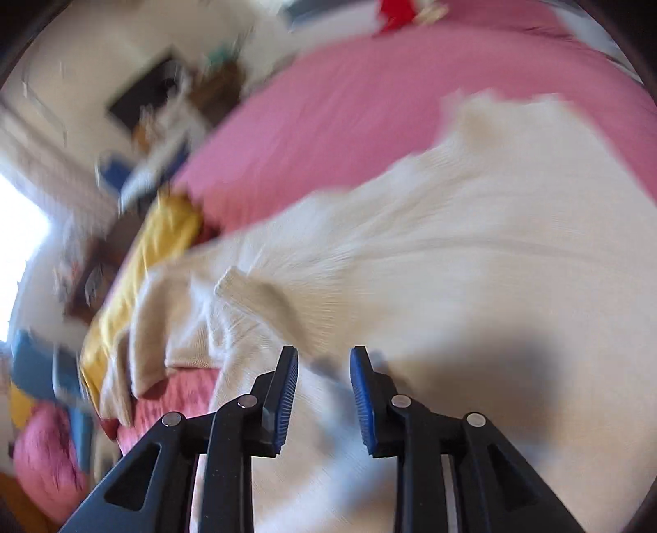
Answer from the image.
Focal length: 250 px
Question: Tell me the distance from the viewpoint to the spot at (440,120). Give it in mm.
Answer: About 252 mm.

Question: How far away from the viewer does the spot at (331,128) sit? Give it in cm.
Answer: About 35.0 cm.

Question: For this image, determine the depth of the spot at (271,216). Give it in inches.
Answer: About 12.1 in.

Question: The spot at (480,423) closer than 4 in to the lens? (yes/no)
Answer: Yes.

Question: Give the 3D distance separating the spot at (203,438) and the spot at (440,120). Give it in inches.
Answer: About 14.9 in.

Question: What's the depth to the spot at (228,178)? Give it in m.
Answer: About 0.446 m.

